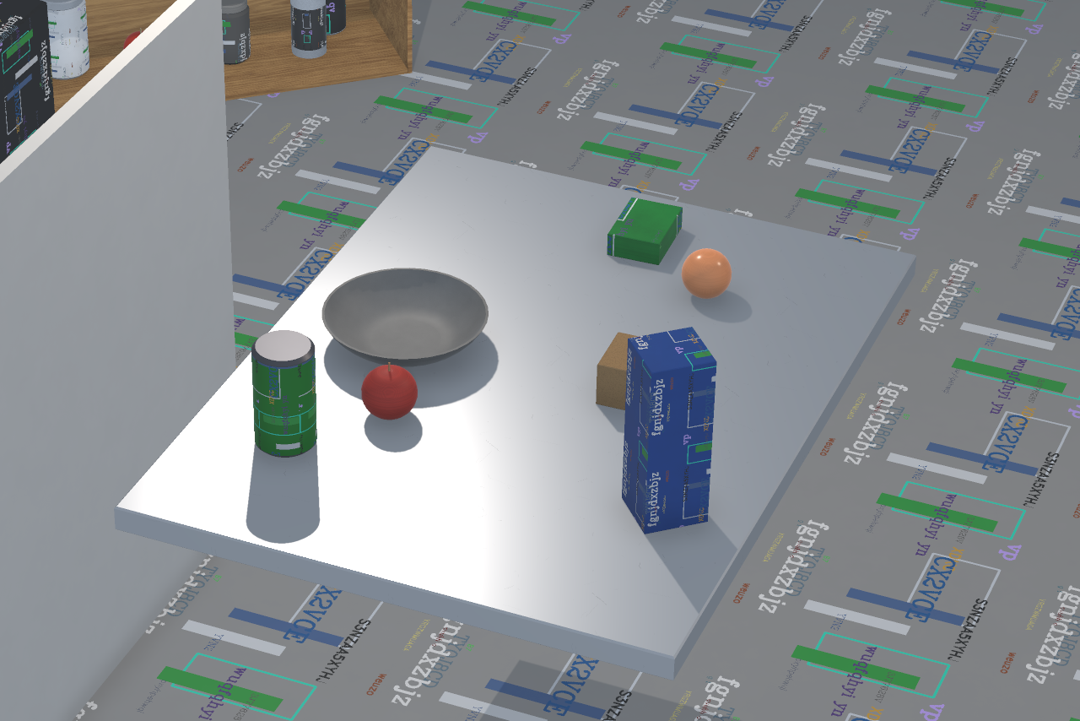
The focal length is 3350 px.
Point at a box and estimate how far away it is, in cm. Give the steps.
Pixel: (645, 230)
Endpoints: (614, 224), (675, 237)
Size in the image = √((675 - 614)² + (237 - 224)²) = 62 px
Physical size ≈ 7.2 cm
Depth = focal length · physical size / size in the image = 3350 · 7.2 / 62 = 389.0 cm
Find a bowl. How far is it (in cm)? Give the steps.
Pixel: (405, 316)
Endpoints: (322, 317), (487, 317)
Size in the image = 487 - 322 = 165 px
Physical size ≈ 18.1 cm
Depth = focal length · physical size / size in the image = 3350 · 18.1 / 165 = 367.5 cm
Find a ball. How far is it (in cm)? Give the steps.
Pixel: (706, 273)
Endpoints: (706, 248), (706, 298)
Size in the image = 298 - 248 = 50 px
Physical size ≈ 5.6 cm
Depth = focal length · physical size / size in the image = 3350 · 5.6 / 50 = 375.2 cm
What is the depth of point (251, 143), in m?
5.324
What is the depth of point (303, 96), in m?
5.453
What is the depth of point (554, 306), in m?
3.762
